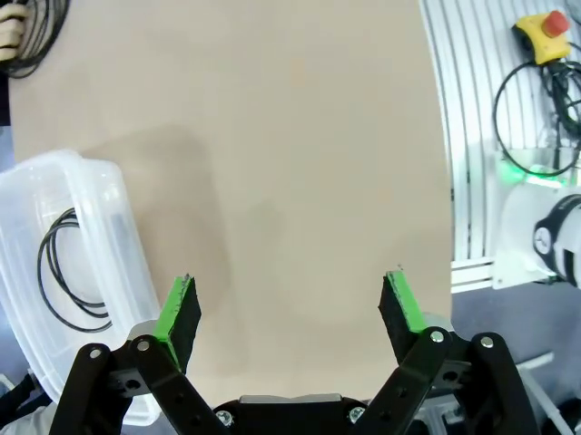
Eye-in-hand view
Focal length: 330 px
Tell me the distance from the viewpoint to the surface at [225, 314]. 40 centimetres
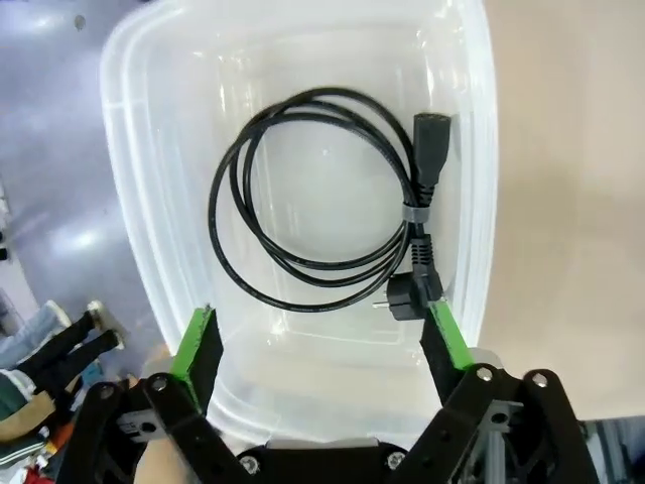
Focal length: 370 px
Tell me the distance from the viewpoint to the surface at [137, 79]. 19 centimetres
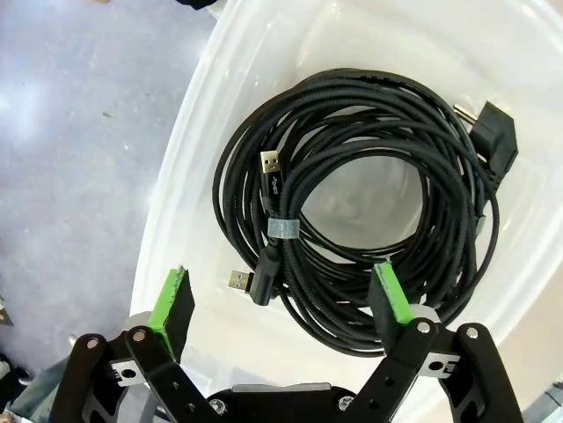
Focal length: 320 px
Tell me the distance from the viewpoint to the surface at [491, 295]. 27 centimetres
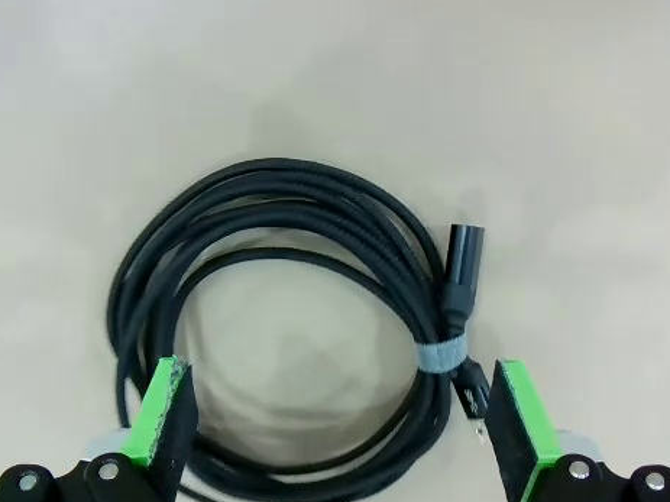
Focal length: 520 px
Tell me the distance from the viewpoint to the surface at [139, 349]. 19 centimetres
